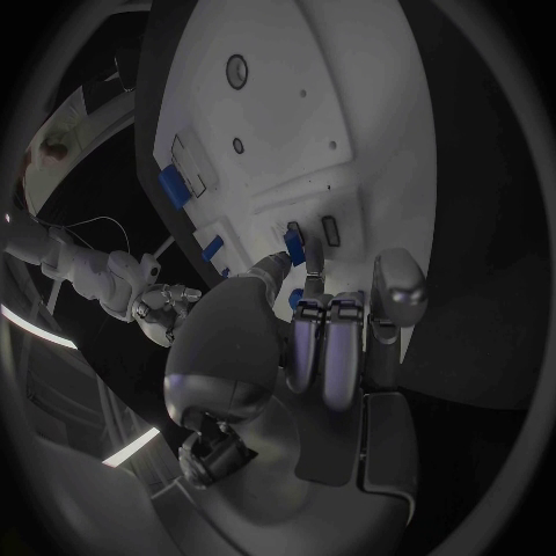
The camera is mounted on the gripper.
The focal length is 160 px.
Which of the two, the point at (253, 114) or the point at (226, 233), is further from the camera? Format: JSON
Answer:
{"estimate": "point at (226, 233)"}
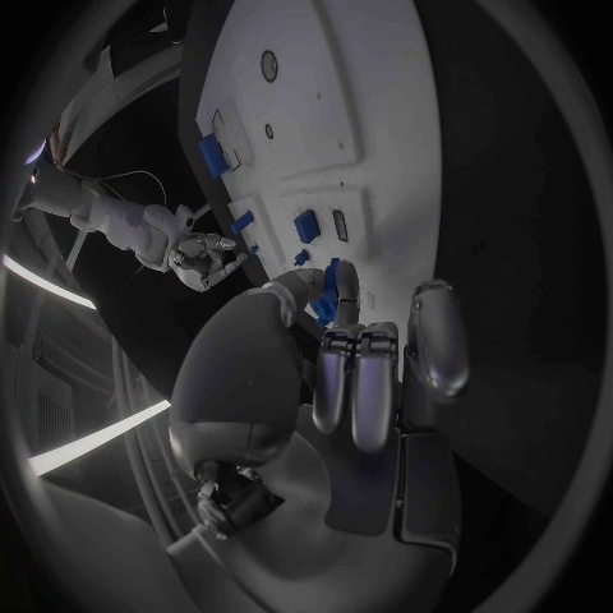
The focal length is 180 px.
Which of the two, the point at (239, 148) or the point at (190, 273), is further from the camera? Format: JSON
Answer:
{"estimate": "point at (190, 273)"}
